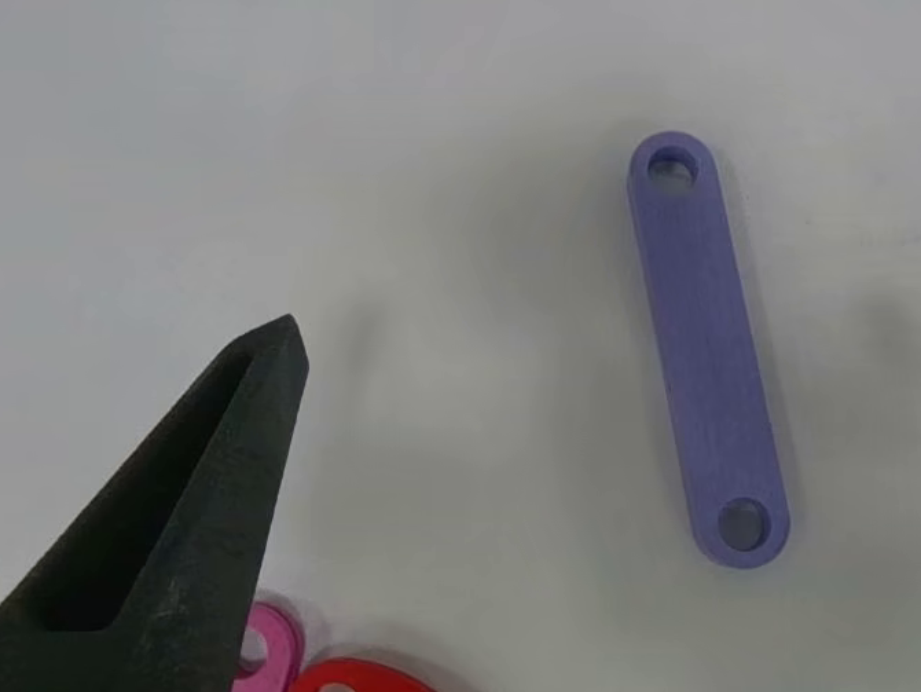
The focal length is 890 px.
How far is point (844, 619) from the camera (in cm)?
17.5
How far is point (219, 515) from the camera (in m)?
0.091
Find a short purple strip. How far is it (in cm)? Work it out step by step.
Position in the image: (707, 350)
Endpoints: (666, 133), (749, 568)
Apparent size = √((749 - 666)² + (568 - 133)²) = 443 px
Real size ≈ 8.8 cm
Distance = focal length × real size / apparent size = 890 × 8.8 / 443 = 17.7 cm
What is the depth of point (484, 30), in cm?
19.2
